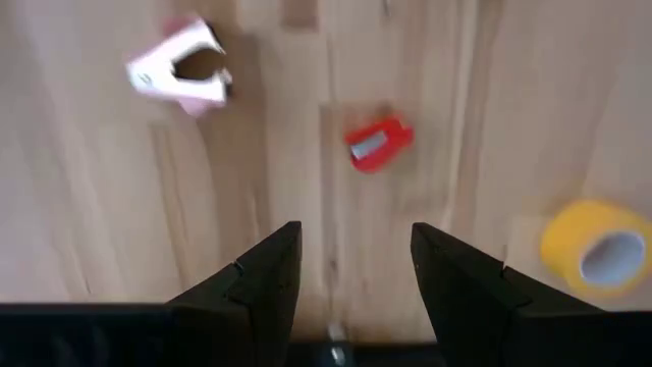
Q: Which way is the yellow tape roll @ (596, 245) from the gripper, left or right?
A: Right, as far as I can tell.
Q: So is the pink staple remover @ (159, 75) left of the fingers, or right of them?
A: Left, that's it.
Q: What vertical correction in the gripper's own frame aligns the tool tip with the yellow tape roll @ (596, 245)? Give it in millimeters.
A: It's 60 millimeters down.
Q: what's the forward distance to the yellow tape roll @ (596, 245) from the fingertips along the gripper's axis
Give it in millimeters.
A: Estimated 103 millimeters.
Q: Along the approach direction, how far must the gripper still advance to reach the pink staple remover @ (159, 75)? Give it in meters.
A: About 0.086 meters, forward only.
